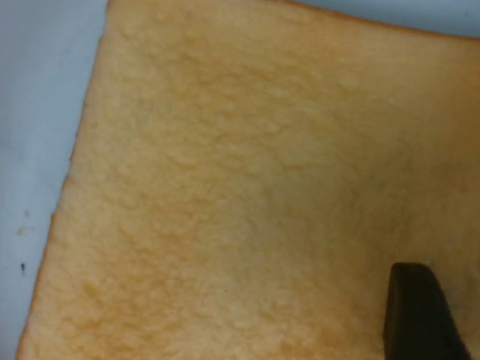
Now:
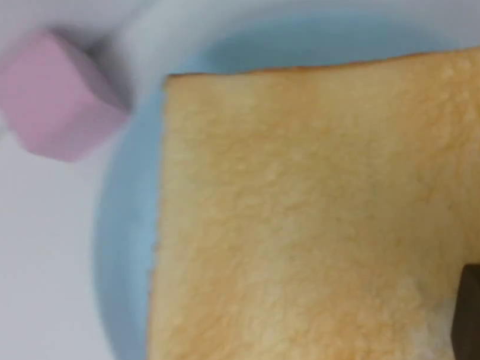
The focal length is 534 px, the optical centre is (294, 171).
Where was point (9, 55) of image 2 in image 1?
out of view
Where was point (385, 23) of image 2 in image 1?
out of view
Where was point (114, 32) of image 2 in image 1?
out of view
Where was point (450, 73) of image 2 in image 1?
moved
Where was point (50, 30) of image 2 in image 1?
out of view
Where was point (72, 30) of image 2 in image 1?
out of view
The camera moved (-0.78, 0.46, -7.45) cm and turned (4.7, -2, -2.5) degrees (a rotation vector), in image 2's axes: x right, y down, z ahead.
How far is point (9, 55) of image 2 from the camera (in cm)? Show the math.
Same point in image 1: out of view, so can't triangulate
Estimated depth ~ 20.7 cm
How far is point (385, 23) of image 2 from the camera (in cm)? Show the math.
Same point in image 1: out of view, so can't triangulate
Estimated depth ~ 21.4 cm
